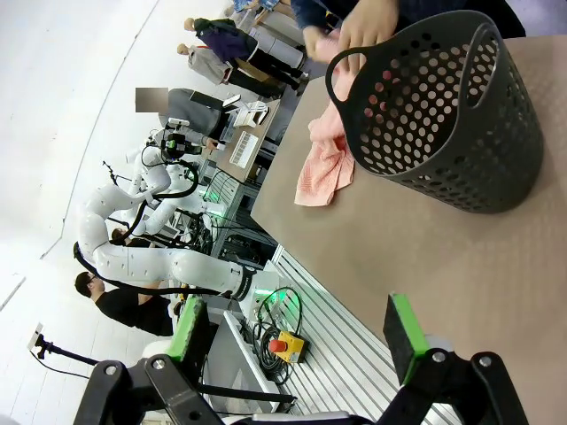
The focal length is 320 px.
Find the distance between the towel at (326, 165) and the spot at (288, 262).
1.5 ft
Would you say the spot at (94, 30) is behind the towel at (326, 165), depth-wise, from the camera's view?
Yes
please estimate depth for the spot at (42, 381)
5.4 ft
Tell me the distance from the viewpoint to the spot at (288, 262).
3.8 ft
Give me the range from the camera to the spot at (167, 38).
10.8 ft
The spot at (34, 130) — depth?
9.5 ft
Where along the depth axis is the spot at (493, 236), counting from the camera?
1.3 ft
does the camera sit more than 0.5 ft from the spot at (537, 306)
Yes
